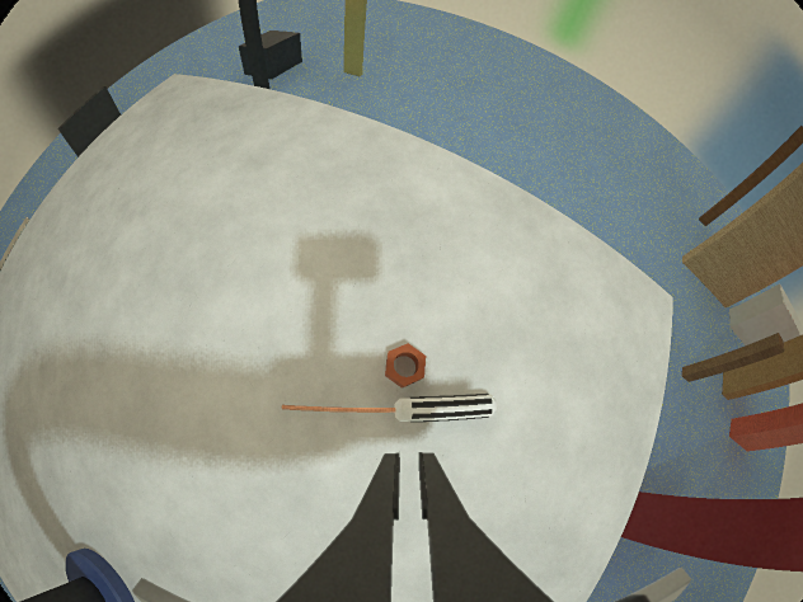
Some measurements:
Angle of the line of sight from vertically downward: 22 deg
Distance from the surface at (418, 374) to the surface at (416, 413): 1 inch
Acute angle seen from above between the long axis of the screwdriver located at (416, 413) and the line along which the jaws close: 0 deg
